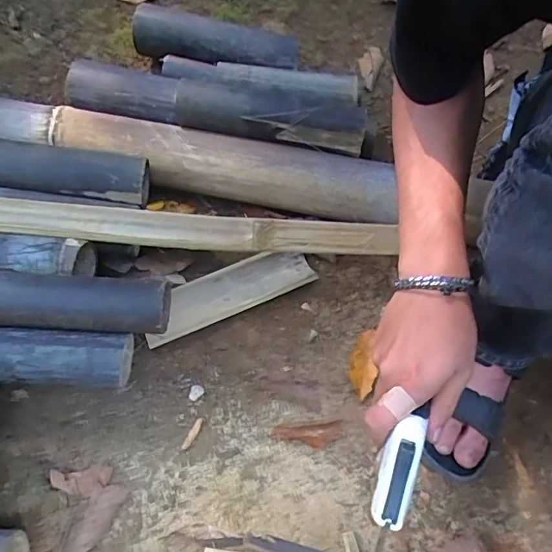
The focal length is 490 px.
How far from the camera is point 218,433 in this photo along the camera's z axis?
0.555 metres

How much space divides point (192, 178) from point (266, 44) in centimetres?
24.9

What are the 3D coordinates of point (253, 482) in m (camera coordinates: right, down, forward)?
(-0.025, 0.222, 0.525)

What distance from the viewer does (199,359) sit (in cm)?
59.9

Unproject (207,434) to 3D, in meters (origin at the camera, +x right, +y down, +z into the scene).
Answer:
(-0.078, 0.179, 0.553)

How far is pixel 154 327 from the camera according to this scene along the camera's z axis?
0.486 metres

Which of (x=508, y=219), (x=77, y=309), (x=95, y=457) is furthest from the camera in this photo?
(x=95, y=457)

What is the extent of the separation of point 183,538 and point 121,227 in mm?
336

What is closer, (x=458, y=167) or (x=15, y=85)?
(x=458, y=167)

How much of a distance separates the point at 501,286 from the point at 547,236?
0.360ft

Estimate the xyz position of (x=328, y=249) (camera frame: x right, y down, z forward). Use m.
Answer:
(0.063, -0.032, 0.591)

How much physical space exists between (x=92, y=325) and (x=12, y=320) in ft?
0.253

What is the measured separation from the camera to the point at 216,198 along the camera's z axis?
687mm

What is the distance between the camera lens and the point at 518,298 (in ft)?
1.153

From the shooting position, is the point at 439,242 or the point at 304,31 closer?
the point at 439,242

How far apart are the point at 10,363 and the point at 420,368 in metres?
0.375

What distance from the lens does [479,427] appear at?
52.2 cm

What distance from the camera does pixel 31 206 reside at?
54.6cm

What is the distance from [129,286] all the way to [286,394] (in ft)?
0.736

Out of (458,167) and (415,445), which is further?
(458,167)

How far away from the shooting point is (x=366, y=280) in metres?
0.652

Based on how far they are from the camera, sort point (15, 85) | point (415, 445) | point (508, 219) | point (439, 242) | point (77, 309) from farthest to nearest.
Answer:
1. point (15, 85)
2. point (77, 309)
3. point (439, 242)
4. point (415, 445)
5. point (508, 219)

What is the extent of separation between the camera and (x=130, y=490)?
51.0 cm
